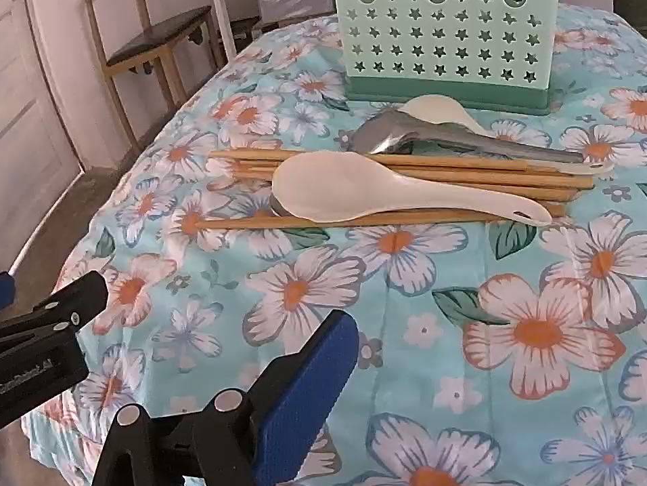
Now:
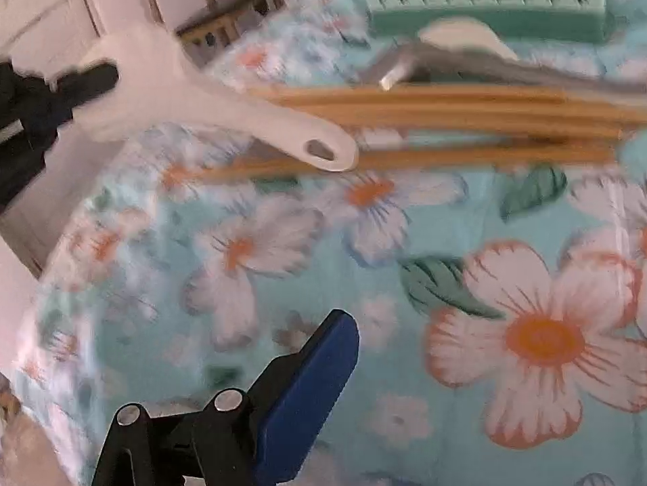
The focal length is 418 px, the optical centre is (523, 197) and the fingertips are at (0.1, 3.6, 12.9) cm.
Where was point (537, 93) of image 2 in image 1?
[504, 164]
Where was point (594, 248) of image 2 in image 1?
[560, 275]
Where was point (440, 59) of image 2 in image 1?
[422, 131]
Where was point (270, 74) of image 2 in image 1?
[264, 131]
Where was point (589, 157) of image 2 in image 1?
[548, 212]
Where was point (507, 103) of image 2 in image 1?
[482, 171]
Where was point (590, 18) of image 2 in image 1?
[536, 94]
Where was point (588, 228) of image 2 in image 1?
[555, 263]
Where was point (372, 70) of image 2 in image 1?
[360, 135]
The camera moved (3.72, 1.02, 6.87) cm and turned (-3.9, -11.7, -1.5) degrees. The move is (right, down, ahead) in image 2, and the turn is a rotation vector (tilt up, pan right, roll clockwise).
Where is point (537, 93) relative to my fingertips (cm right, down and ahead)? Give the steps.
Match in image 1: (504, 164)
Lens distortion: small
Without the rotation = (504, 164) rotated by (3.9, 11.7, 1.5) degrees = (591, 135)
Shift in x = 591 - 537 = 54 px
Pixels from centre = 591 - 523 = 68 px
Depth = (focal length * move right - pixels from centre * move ahead) / shift = (418 * 3.72 - 68 * 6.87) / 54 = (1554.96 - 467.16) / 54 = 1087.8 / 54 = 20.1 cm
Right of the camera = (x - centre x) * depth / focal length = (537 - 523) * 20.1 / 418 = 0.7 cm
Down from the camera = (y - centre y) * depth / focal length = (93 - 197) * 20.1 / 418 = -5.0 cm
Offset = (right, down, depth) - fingertips = (0.7, -5.0, 20.1) - (0.1, 3.6, 12.9) = (0.6, -8.6, 7.2) cm
Would closing now pinch that exact spot? no
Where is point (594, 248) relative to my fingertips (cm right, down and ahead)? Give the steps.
Match in image 1: (560, 275)
Lens distortion: small
Without the rotation = (560, 275) rotated by (3.9, 11.7, 1.5) degrees = (646, 250)
Shift in x = 646 - 594 = 52 px
Pixels from centre = 646 - 523 = 123 px
Depth = (focal length * move right - pixels from centre * move ahead) / shift = (418 * 3.72 - 123 * 6.87) / 52 = (1554.96 - 845.01) / 52 = 709.95 / 52 = 13.7 cm
Right of the camera = (x - centre x) * depth / focal length = (594 - 523) * 13.7 / 418 = 2.3 cm
Down from the camera = (y - centre y) * depth / focal length = (248 - 197) * 13.7 / 418 = 1.7 cm
Offset = (right, down, depth) - fingertips = (2.3, 1.7, 13.7) - (0.1, 3.6, 12.9) = (2.2, -1.9, 0.8) cm
Would closing now pinch that exact spot? maybe
